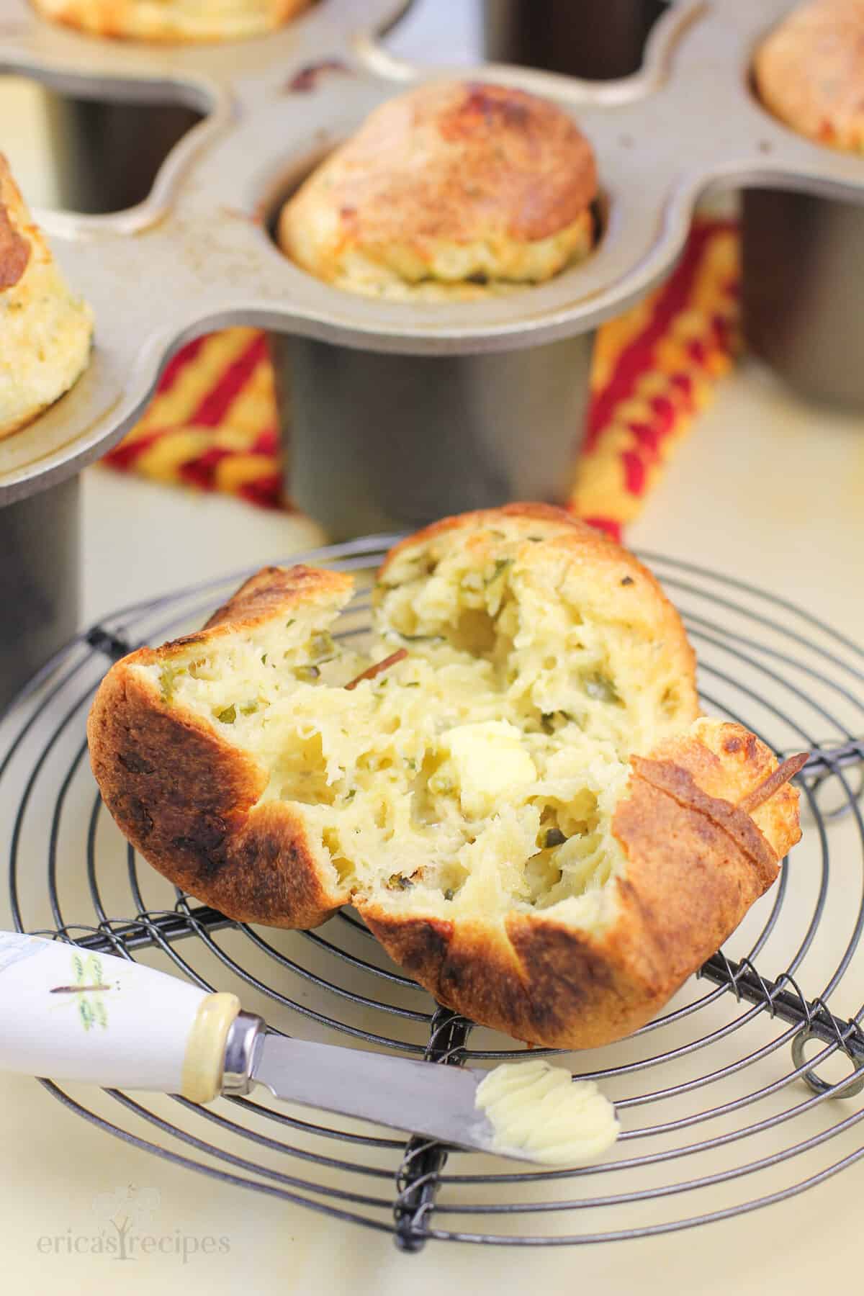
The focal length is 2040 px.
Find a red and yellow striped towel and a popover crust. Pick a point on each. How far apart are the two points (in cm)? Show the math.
Red and yellow striped towel: at (622, 412), depth: about 49.5 cm
Popover crust: at (447, 194), depth: about 42.0 cm
Difference in the image plane: about 5.6 cm
Depth difference = 49.5 - 42.0 = 7.5 cm
Total distance = sqrt(difference in the image plane^2 + depth difference^2) = sqrt(5.6^2 + 7.5^2) = 9.4 cm
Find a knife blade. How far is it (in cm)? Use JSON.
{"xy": [377, 1089], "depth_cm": 30.6}
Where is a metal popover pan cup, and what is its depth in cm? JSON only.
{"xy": [426, 429], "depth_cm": 43.6}
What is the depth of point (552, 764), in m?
0.34
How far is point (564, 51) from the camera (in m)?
0.57
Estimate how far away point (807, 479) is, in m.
0.48
